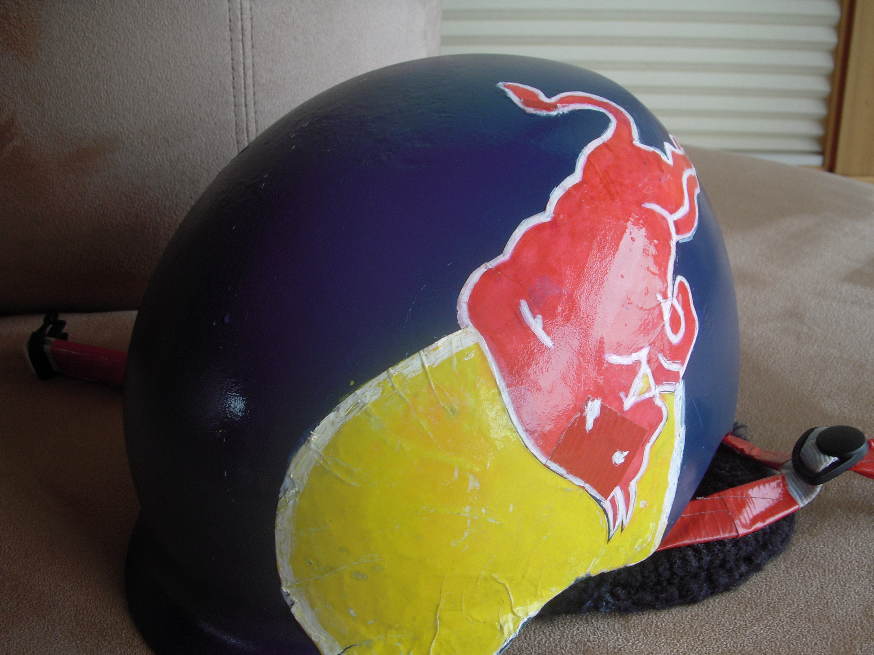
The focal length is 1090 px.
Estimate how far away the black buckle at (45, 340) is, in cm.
68.0
